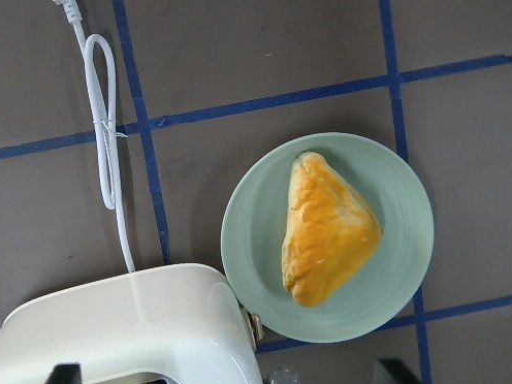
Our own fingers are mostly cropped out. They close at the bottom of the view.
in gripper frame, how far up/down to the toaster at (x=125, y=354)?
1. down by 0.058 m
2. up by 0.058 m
1
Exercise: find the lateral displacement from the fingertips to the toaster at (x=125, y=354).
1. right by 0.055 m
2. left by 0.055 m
2
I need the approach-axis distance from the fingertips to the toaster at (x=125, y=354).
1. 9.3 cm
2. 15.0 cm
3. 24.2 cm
2
